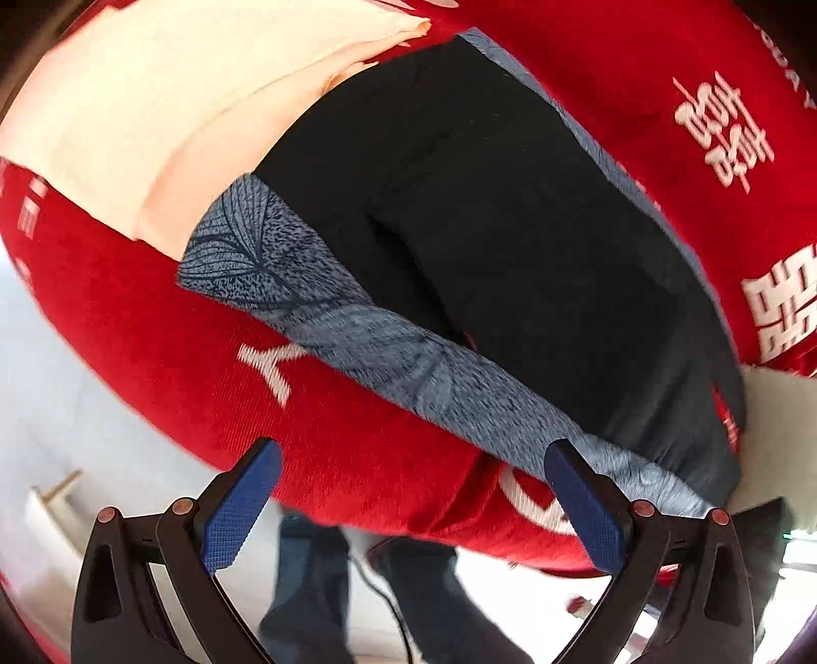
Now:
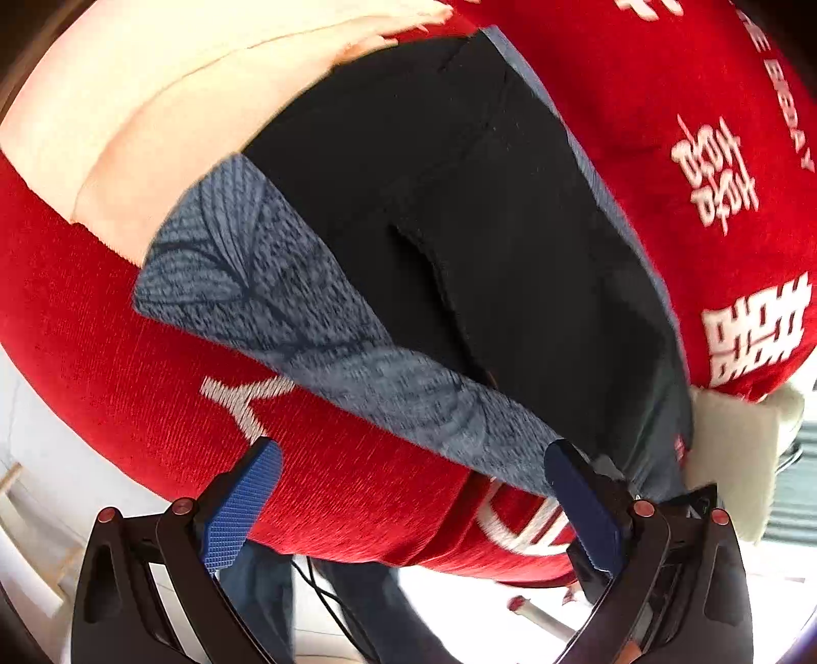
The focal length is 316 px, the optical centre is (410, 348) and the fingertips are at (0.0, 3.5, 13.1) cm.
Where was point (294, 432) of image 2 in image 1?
[312, 388]
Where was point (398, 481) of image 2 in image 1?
[409, 438]
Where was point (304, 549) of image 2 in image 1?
[333, 513]
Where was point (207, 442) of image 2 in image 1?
[243, 400]
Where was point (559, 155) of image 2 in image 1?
[558, 138]
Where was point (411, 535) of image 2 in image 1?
[430, 497]
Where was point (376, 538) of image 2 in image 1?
[396, 499]
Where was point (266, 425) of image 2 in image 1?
[289, 382]
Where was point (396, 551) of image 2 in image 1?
[419, 516]
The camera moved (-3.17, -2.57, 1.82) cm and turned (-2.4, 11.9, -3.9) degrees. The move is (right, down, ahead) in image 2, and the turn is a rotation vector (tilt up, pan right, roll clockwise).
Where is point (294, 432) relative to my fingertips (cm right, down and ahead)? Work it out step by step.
Match in image 1: (312, 388)
Lens distortion: small
Corrected for the turn = (312, 388) rotated by (2.4, -11.9, 3.9) degrees = (232, 368)
Shift in y = 368 − 432 = -64 px
Pixels from centre = 368 − 348 = 20 px
Depth = (focal length × move down − pixels from centre × move ahead) ÷ shift = (316 × (-2.57) − 20 × 1.82) ÷ (-64) = (-812.12 − 36.4) ÷ (-64) = -848.52 ÷ (-64) = 13.3 cm
Right of the camera ≈ -5.2 cm
Down from the camera ≈ 3.8 cm
Offset = (right, down, depth) − fingertips = (-5.2, 3.8, 13.3) − (0.0, 3.5, 13.1) = (-5.2, 0.3, 0.2) cm
If I closed now, would that point be between the fingertips? no
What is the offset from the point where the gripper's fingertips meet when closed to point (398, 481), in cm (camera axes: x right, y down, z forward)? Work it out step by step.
Match in image 1: (409, 438)
Lens distortion: small
Corrected for the turn = (409, 438) rotated by (2.4, -11.9, 3.9) degrees = (337, 423)
Shift in x = 337 − 398 = -61 px
Pixels from centre = 337 − 410 = -73 px
Depth = (focal length × move right − pixels from centre × move ahead) ÷ shift = (316 × (-3.17) − (-73) × 1.82) ÷ (-61) = (-1001.72 − (-132.86)) ÷ (-61) = -868.86 ÷ (-61) = 14.2 cm
Right of the camera ≈ -0.6 cm
Down from the camera ≈ 6.4 cm
Offset = (right, down, depth) − fingertips = (-0.6, 6.4, 14.2) − (0.0, 3.5, 13.1) = (-0.6, 2.9, 1.1) cm
If I closed now, would that point be between the fingertips? no
